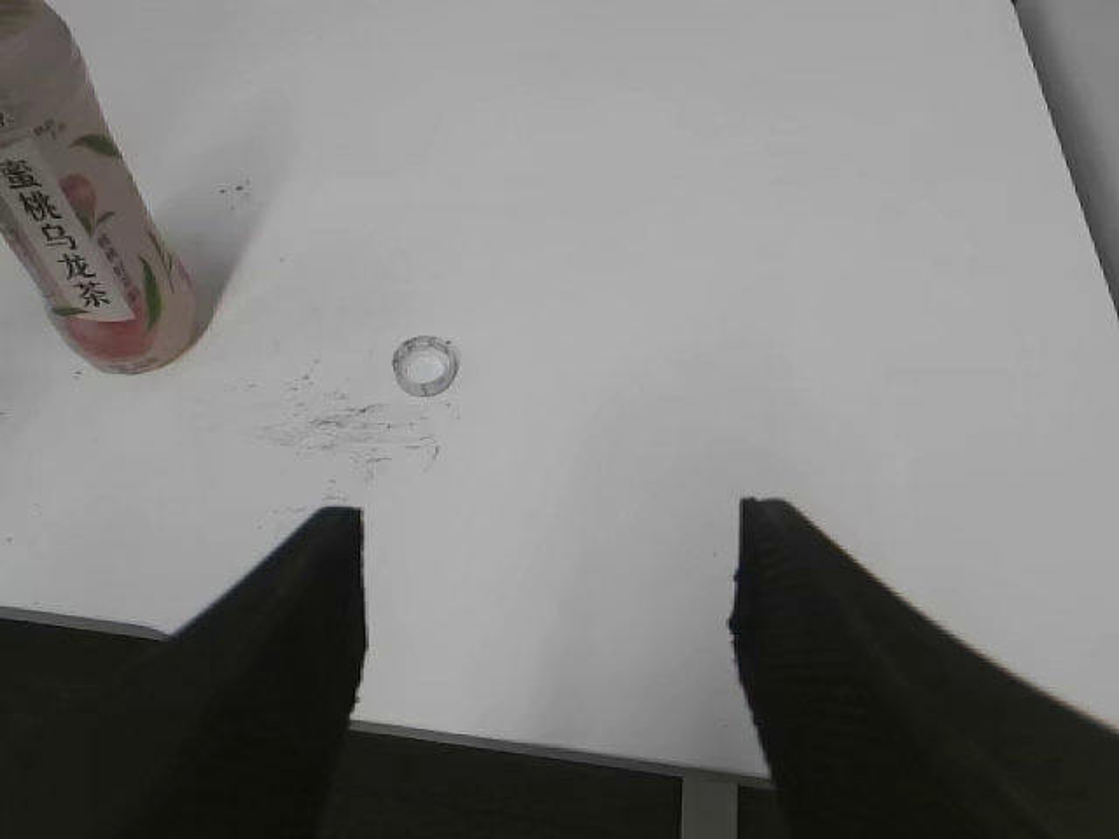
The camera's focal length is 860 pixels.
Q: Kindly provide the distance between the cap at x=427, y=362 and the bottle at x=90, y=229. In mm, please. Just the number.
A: 158
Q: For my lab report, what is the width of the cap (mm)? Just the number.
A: 34
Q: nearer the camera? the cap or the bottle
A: bottle
